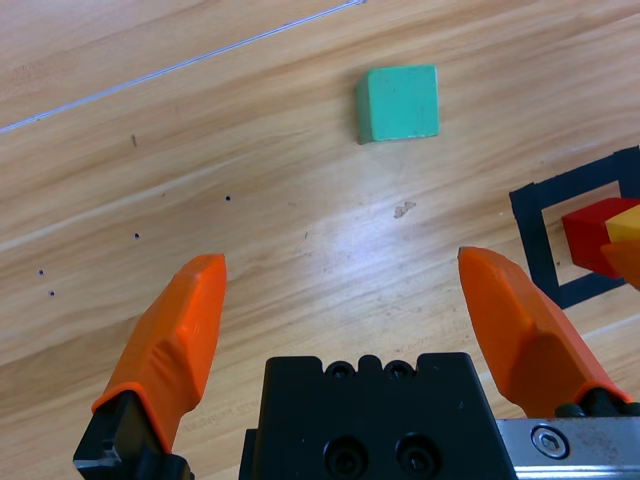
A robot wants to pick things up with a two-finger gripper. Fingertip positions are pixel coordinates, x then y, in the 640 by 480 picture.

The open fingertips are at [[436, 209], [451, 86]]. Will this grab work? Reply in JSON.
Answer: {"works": false, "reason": "slips"}

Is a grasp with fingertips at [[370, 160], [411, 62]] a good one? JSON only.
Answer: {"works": true}

